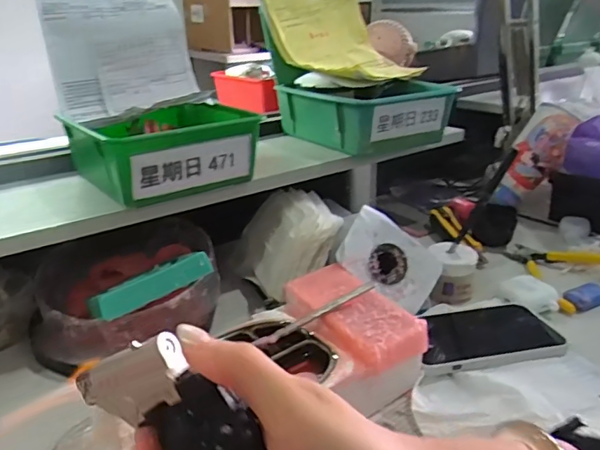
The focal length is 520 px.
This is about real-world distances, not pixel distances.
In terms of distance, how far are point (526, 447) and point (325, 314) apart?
20.0 centimetres

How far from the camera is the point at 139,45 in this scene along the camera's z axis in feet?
1.834

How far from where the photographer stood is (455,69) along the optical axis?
1.079 meters

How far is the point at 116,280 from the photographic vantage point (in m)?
0.515

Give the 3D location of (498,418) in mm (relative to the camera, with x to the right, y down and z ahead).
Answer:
(141, 139, 380)

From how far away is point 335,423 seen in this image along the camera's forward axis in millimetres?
208

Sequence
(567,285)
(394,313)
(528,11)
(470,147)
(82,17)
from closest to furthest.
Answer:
(394,313), (82,17), (567,285), (528,11), (470,147)

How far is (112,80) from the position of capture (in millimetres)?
537

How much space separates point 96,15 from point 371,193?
409 millimetres

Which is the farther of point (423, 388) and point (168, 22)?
point (168, 22)

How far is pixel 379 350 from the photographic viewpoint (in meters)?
0.392

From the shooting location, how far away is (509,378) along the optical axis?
42.7cm

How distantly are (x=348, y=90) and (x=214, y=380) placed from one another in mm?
524

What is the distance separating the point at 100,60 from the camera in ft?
1.751

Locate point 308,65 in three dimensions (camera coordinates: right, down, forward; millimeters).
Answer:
(10, -210, 683)

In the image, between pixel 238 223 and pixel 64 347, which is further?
pixel 238 223

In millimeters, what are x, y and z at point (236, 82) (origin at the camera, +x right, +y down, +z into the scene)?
(-99, -223, 800)

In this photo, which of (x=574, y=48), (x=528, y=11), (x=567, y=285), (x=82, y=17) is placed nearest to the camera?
(x=82, y=17)

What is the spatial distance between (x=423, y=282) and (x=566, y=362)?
0.449 ft

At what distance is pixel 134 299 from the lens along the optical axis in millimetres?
444

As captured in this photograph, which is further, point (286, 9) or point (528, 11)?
point (528, 11)

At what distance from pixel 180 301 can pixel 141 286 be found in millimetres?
40

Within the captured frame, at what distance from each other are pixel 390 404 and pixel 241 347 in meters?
0.246
